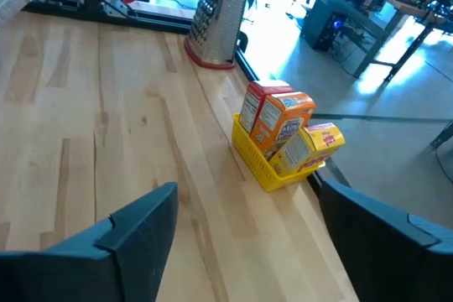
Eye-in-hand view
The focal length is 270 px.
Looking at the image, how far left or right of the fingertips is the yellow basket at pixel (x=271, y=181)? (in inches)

2.2 inches right

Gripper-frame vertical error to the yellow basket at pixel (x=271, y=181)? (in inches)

5.8 inches down

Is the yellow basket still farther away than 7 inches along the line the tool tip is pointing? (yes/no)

yes

